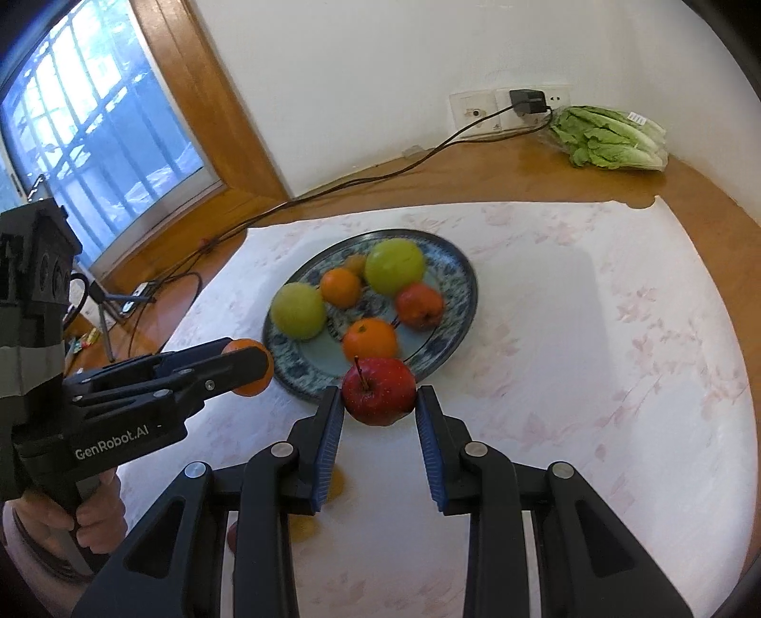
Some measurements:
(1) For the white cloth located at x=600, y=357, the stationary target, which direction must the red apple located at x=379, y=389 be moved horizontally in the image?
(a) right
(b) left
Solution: a
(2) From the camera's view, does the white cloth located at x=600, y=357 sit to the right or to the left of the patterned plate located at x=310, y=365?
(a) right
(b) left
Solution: a
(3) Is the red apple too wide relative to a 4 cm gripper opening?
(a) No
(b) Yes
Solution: a
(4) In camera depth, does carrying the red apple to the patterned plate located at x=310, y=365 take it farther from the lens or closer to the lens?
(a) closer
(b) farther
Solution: b
